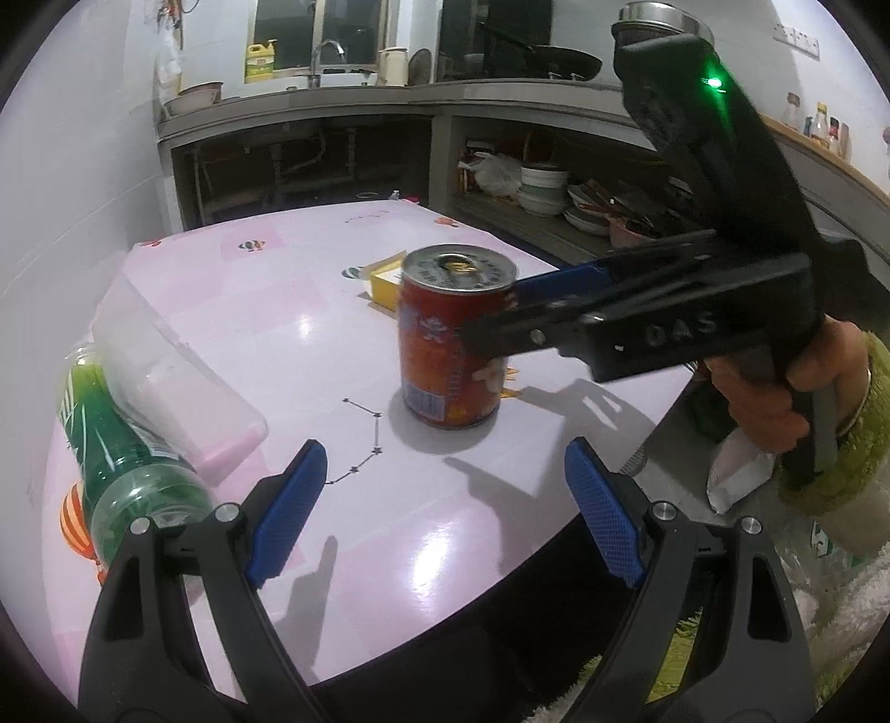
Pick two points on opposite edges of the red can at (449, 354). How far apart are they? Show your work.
Real size ≈ 10.2 cm
Edge pixels: (442, 426), (462, 245)
Size in the image = √((462 - 442)² + (426 - 245)²) = 182 px
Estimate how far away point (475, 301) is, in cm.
15.1
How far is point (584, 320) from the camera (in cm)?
8.9
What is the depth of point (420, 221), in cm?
50.5
